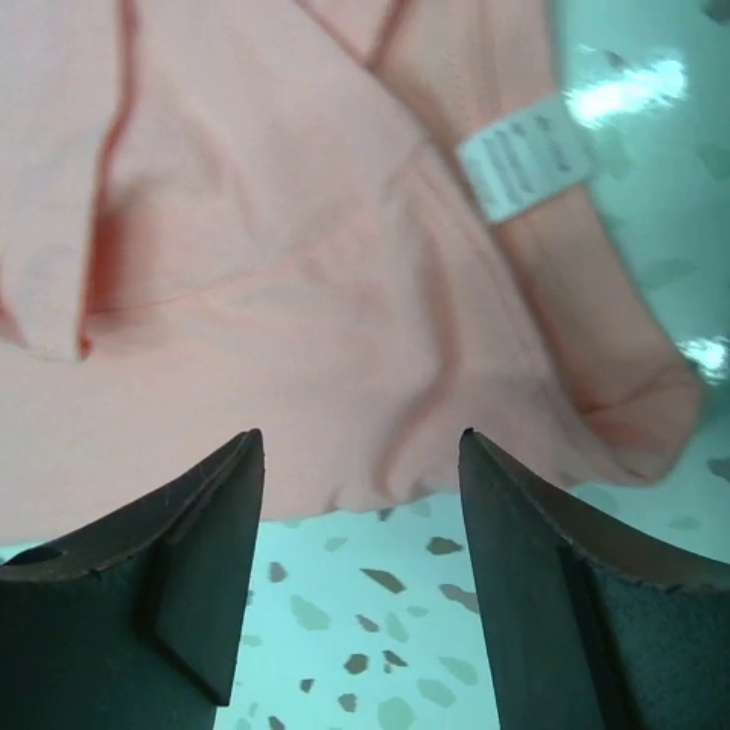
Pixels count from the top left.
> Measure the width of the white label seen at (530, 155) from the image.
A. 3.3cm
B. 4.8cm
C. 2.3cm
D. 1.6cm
A
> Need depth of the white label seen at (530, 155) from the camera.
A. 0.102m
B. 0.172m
B
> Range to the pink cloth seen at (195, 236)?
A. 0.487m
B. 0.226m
B
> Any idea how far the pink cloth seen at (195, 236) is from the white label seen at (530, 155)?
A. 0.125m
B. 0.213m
A
